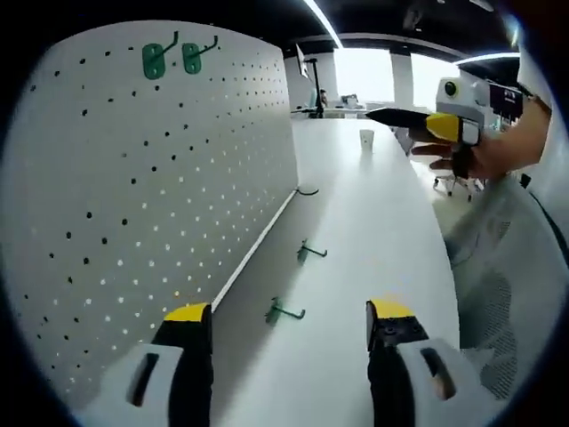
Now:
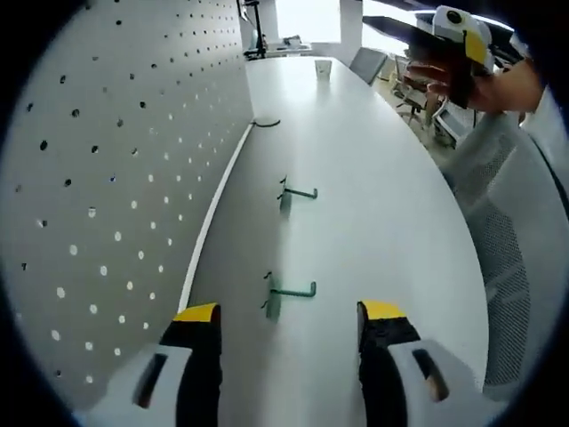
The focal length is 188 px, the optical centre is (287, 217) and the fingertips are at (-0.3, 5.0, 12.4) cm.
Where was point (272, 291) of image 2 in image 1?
[274, 308]
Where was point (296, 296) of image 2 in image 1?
[290, 315]
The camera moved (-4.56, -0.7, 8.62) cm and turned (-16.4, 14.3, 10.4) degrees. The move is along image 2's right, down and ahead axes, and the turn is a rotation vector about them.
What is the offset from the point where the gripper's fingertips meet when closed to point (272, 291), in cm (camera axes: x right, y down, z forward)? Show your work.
Match in image 1: (274, 308)
Lens distortion: too large to triangulate
Estimated depth ≈ 15.9 cm
Right of the camera ≈ -1.3 cm
Down from the camera ≈ 6.6 cm
From the fingertips = (right, down, depth) - fingertips = (-1.3, 6.6, 15.9) - (-0.3, 5.0, 12.4) = (-1.0, 1.6, 3.5) cm
If I closed now, would that point be between the fingertips? no
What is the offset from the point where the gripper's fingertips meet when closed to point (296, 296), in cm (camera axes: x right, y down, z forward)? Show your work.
Match in image 1: (290, 315)
Lens distortion: too large to triangulate
Estimated depth ≈ 15.7 cm
Right of the camera ≈ 0.8 cm
Down from the camera ≈ 7.1 cm
From the fingertips = (right, down, depth) - fingertips = (0.8, 7.1, 15.7) - (-0.3, 5.0, 12.4) = (1.1, 2.1, 3.3) cm
If I closed now, would that point be between the fingertips? no
